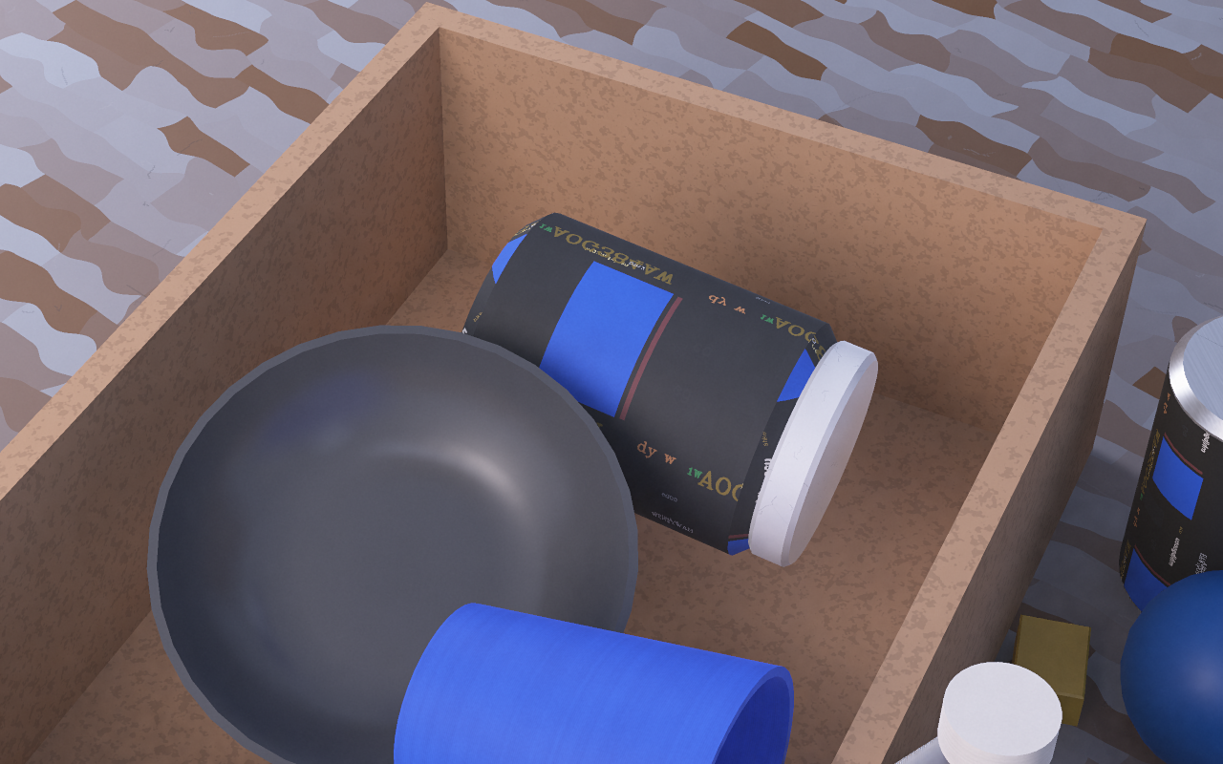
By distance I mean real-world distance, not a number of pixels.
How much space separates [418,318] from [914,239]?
0.217 metres

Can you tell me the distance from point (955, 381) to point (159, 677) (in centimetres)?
33.0

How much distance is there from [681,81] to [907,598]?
0.713 feet

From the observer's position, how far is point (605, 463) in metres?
0.737

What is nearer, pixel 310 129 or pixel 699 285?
pixel 699 285

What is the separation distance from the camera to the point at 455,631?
657mm

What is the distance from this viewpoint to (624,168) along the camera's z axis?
0.922 m

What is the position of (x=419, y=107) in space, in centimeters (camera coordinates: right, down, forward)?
(-7.7, -11.1, 92.6)

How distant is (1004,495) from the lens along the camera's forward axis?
2.425ft

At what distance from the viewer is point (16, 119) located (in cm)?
106.3

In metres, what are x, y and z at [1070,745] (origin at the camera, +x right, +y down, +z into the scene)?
(0.163, 0.129, 0.817)

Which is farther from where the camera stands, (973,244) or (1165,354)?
(1165,354)

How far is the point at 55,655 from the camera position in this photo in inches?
31.28

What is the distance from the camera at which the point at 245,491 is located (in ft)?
2.460

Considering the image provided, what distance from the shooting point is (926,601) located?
70.6 cm

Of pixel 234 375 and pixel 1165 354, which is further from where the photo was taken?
pixel 1165 354

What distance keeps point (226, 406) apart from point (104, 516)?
8.6cm

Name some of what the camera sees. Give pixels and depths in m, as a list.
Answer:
- jar [685,382]: 0.755 m
